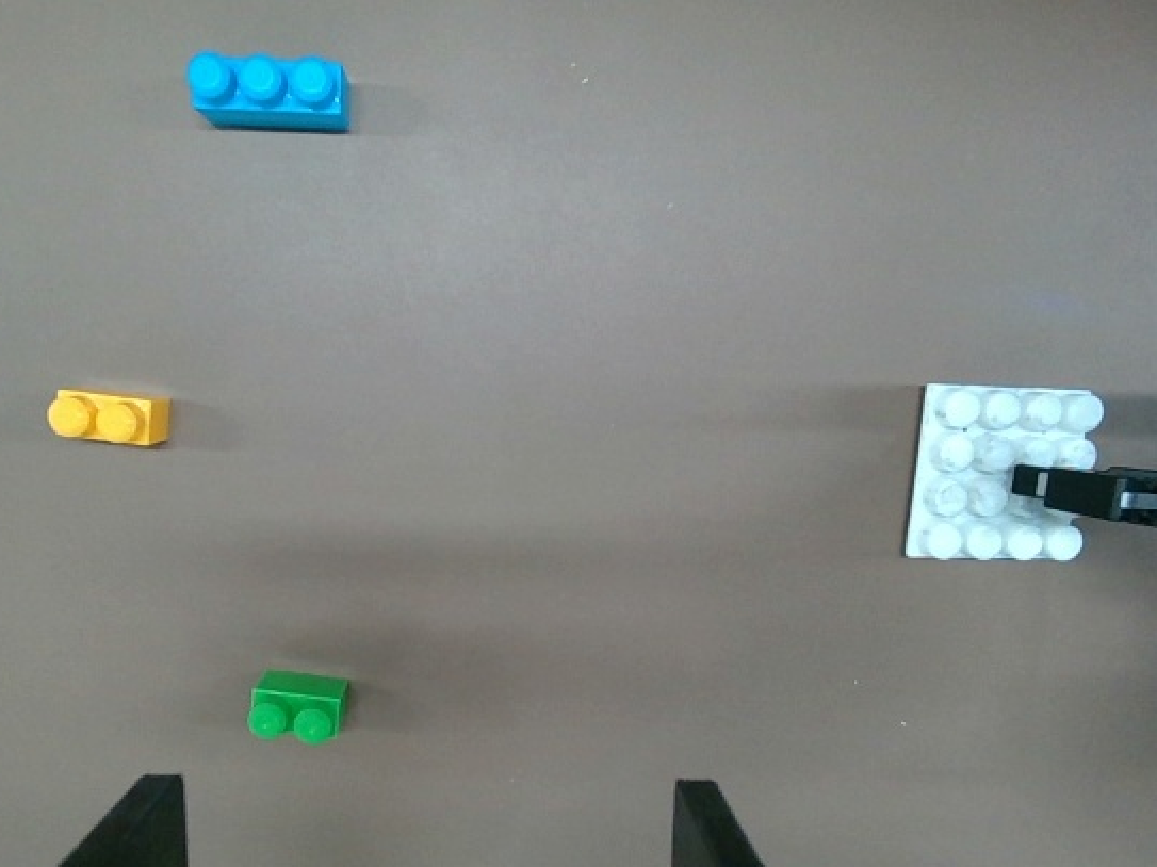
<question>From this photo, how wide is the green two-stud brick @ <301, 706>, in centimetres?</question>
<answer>The green two-stud brick @ <301, 706> is approximately 6.7 cm in width.</answer>
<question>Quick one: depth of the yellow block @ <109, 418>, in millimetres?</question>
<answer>The depth of the yellow block @ <109, 418> is 542 mm.</answer>
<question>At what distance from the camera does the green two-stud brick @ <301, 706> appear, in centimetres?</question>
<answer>The camera is separated from the green two-stud brick @ <301, 706> by 58.8 cm.</answer>
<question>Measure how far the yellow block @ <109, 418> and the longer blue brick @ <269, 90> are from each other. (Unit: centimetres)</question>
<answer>Straight-line distance, the yellow block @ <109, 418> to the longer blue brick @ <269, 90>: 23.4 cm.</answer>
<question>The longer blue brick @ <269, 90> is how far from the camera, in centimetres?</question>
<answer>In camera coordinates, the longer blue brick @ <269, 90> has a depth of 51.2 cm.</answer>
